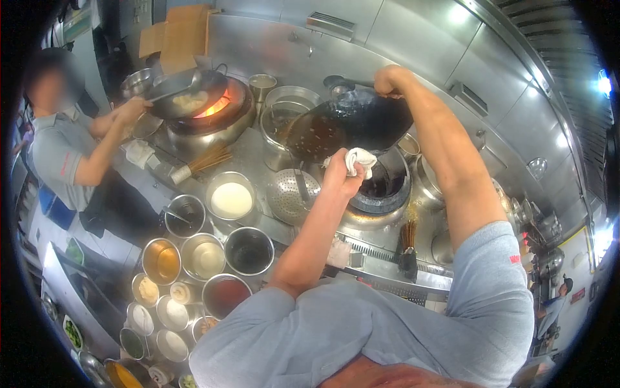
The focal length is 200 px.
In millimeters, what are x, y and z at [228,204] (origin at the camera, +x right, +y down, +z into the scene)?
(-324, 108, 674)

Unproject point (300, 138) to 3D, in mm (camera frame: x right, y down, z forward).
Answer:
(-55, -121, 658)

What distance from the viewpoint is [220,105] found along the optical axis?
1019 millimetres

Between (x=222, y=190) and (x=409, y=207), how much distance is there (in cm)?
90.7

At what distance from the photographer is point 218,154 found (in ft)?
2.664

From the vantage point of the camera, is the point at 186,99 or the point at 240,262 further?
the point at 186,99

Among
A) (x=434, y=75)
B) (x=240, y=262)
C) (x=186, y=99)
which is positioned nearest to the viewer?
(x=240, y=262)

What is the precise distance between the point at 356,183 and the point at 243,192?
50.4 cm

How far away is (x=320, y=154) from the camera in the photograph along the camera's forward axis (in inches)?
25.04

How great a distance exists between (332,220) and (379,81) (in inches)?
11.75

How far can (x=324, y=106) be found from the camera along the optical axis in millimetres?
803

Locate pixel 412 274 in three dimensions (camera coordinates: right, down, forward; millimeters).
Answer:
(398, 411, 681)

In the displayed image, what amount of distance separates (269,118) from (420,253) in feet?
3.148

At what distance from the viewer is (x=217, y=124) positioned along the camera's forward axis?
825mm

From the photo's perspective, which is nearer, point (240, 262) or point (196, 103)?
point (240, 262)

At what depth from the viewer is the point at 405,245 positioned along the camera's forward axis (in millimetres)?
799

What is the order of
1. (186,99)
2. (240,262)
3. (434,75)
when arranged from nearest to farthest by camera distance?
(240,262), (186,99), (434,75)

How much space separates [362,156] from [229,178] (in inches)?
18.91

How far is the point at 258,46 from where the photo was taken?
100.0 cm

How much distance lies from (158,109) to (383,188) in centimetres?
125.1

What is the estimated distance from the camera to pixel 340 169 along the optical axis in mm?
387

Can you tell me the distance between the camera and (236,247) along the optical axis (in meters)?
0.599
